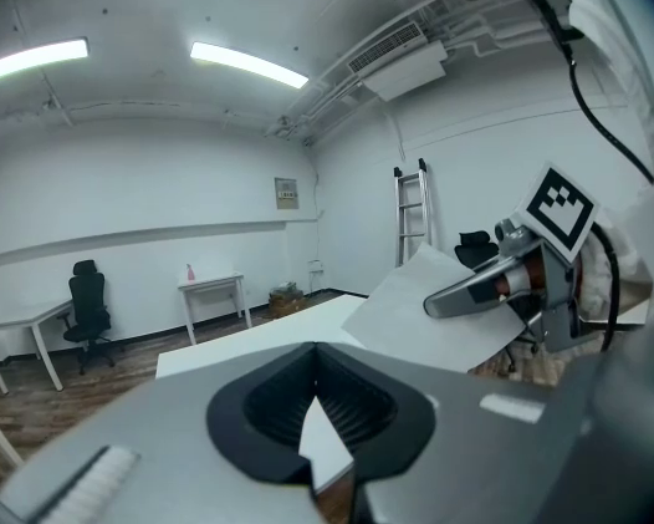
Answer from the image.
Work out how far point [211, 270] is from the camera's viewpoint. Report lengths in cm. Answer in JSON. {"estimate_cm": 222.9}
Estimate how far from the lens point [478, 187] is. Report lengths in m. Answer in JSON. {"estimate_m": 1.560}
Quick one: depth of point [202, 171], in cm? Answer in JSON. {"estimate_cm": 198.5}
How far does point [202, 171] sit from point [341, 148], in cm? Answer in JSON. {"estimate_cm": 205.3}
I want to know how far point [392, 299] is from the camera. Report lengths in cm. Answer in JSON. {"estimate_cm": 20.5}
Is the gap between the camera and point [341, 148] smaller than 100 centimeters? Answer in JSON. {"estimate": false}
